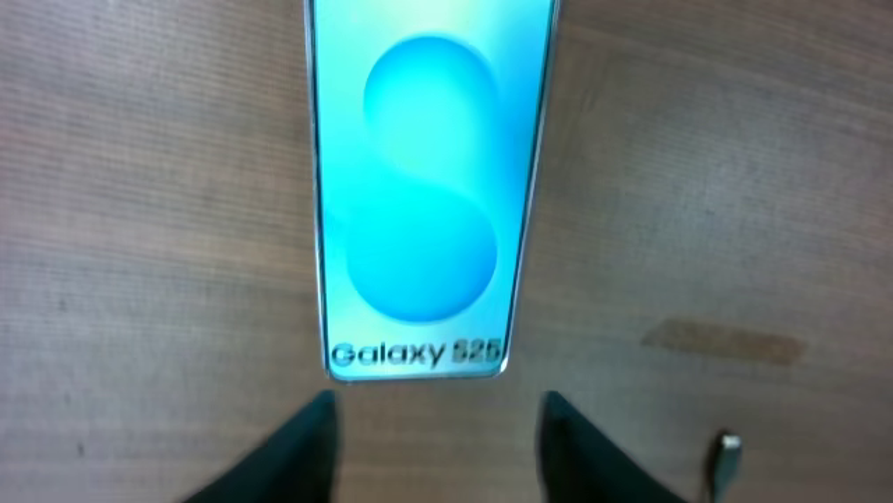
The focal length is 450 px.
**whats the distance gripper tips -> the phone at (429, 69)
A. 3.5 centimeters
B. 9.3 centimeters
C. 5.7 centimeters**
B

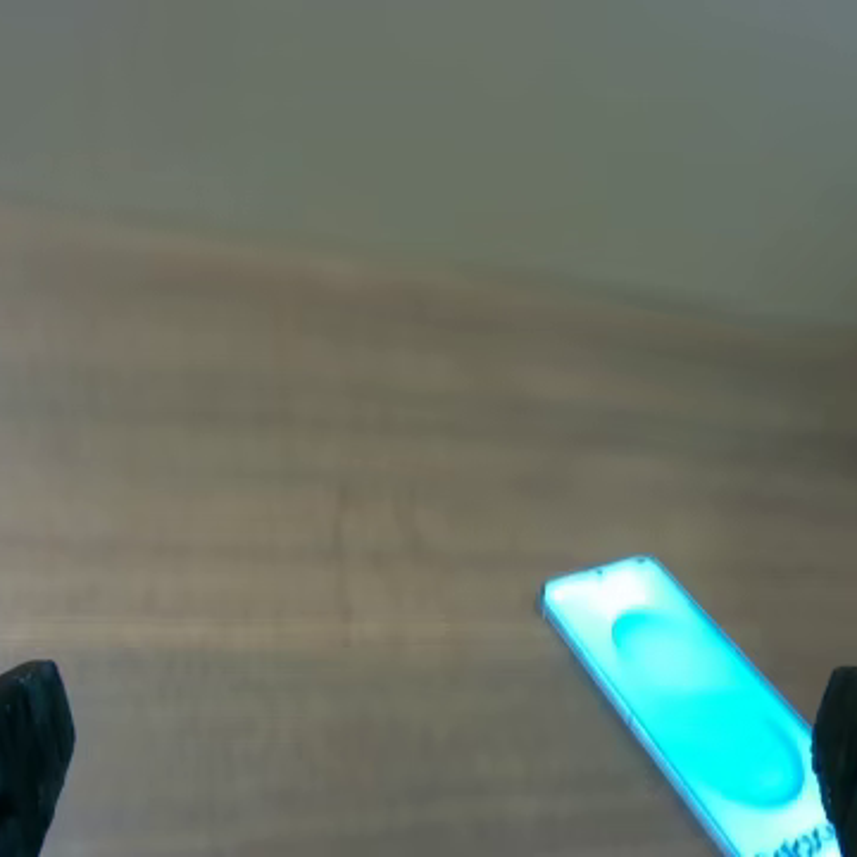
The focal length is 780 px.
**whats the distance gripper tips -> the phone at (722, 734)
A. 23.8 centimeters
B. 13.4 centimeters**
A

